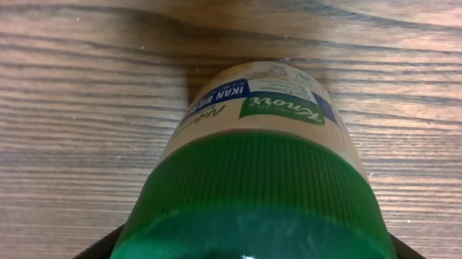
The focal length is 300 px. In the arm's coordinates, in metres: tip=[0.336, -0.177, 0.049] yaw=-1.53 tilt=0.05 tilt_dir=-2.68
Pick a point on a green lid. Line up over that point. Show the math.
Green lid: at (254, 223)
Spot straight below the gripper: (245, 144)
Error right in the picture ≈ 0.001 m
Error up in the picture ≈ 0.032 m (as if seen from straight overhead; perspective puts the point's pixel below the landing spot)
Picture right, in the arm's axes = (cos(yaw), sin(yaw)) = (cos(-1.53), sin(-1.53)) = (0.041, -0.999)
Picture up, in the arm's axes = (-sin(yaw), cos(yaw)) = (0.999, 0.041)
Move = error right × picture right + error up × picture up = 0.001 × (0.041, -0.999) + 0.032 × (0.999, 0.041) = (0.032, 0.000) m
New position = tip + move = (0.336, -0.177) + (0.032, 0.000) = (0.368, -0.177) m
Length of the move = √(0.032² + 0.000²) = 0.032 m
Lined up to begin with (within 0.02 m)? 0.032 ≥ 0.02, so no
